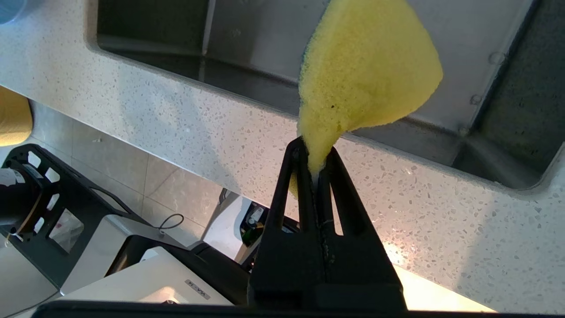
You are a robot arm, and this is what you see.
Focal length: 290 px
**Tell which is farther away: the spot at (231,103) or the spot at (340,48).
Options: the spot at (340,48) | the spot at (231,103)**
the spot at (231,103)

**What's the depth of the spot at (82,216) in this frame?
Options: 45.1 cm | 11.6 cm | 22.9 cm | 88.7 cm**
45.1 cm

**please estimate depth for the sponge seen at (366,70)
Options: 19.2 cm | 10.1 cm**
10.1 cm

